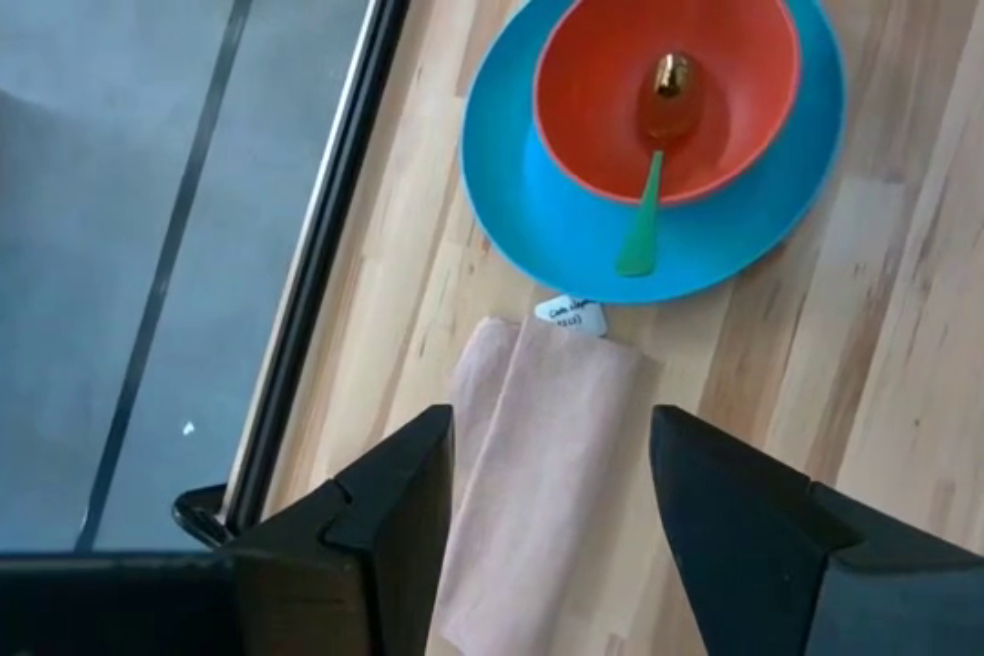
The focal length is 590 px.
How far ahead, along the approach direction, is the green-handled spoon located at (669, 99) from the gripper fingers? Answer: 32cm.
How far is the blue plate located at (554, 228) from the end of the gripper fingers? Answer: 33cm.
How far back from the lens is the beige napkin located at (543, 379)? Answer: 41cm.
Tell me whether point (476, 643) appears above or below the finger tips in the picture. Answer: Below.
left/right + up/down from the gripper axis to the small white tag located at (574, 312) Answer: 3cm right; 7cm down.
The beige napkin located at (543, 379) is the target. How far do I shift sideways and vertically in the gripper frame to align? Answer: 1cm right; 12cm down.
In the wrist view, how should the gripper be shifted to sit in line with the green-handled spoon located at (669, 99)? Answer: 9cm right; 7cm up.
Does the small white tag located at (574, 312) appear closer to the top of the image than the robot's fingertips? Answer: Yes.
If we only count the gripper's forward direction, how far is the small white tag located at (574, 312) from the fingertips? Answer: 30cm.
